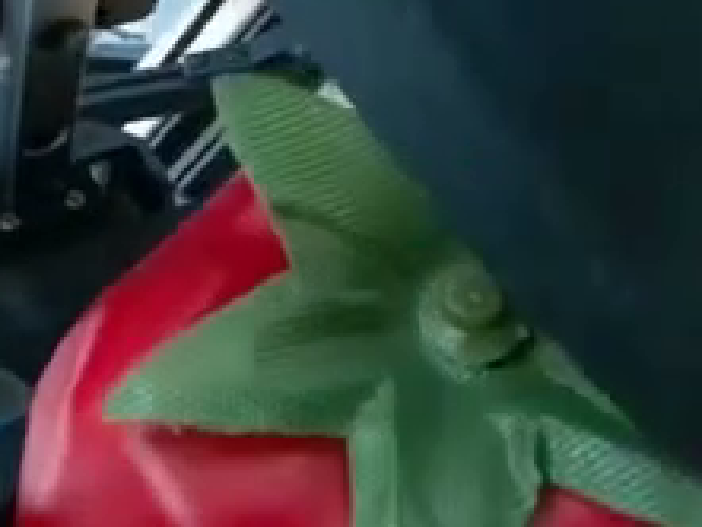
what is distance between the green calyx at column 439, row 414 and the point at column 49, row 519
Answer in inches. 1.1 in
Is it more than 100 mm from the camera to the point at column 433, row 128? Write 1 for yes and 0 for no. 0
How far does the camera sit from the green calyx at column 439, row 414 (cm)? The green calyx at column 439, row 414 sits about 6.5 cm away.
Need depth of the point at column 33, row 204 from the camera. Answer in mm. I'd say 153 mm.
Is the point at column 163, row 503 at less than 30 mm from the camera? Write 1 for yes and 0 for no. 0
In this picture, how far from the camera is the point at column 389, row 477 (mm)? Its depth is about 63 mm.
